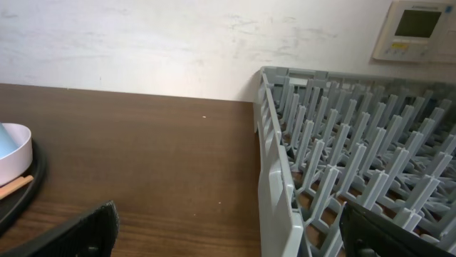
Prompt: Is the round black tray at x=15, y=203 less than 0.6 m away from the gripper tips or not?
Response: Yes.

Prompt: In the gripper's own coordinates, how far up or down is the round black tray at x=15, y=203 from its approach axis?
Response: Down by 0.136 m.

